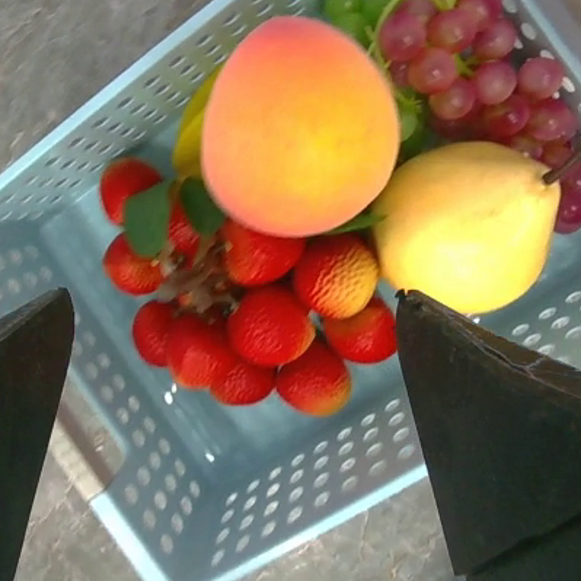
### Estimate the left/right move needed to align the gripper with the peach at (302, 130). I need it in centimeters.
Approximately 2.4 cm right.

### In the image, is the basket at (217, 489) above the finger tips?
No.

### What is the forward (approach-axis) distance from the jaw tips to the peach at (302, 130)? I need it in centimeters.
Roughly 6.8 cm ahead of the tips.

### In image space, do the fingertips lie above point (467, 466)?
Yes.

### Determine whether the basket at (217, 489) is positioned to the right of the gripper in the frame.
No.

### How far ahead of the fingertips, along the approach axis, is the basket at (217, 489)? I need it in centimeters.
Roughly 0.9 cm.

